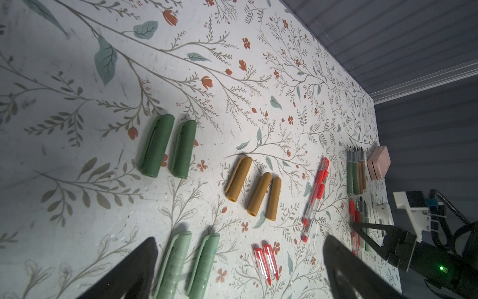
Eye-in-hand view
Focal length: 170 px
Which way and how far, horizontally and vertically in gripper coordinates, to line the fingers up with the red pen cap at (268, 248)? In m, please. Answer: right by 0.039 meters / down by 0.122 meters
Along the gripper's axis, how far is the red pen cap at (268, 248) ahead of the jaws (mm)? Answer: approx. 81 millimeters
